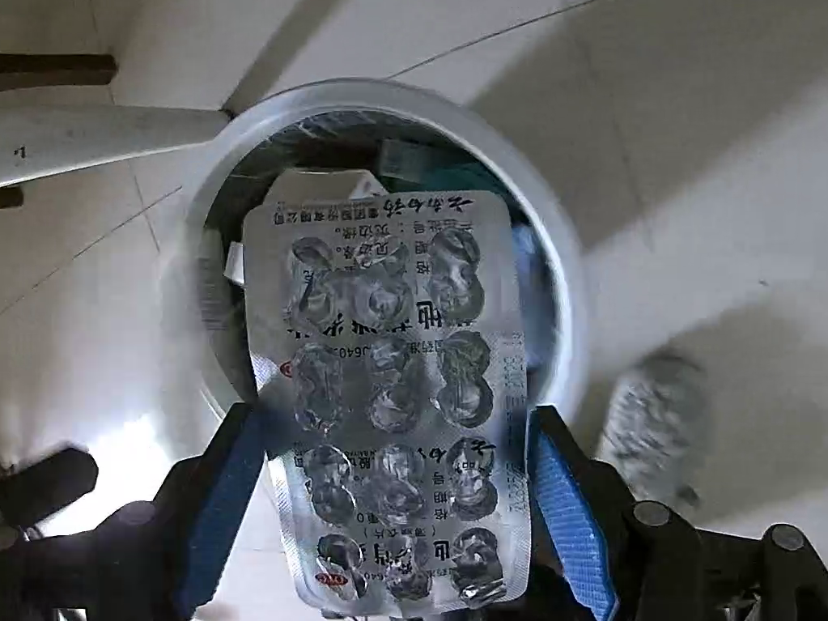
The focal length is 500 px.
Question: How wide does the silver blister pack measure?
A: 10.6 cm
B: 6.1 cm
Answer: B: 6.1 cm

Question: Depth of the silver blister pack from the viewer?
A: 21.0 cm
B: 37.9 cm
C: 11.6 cm
D: 68.4 cm
Answer: C: 11.6 cm

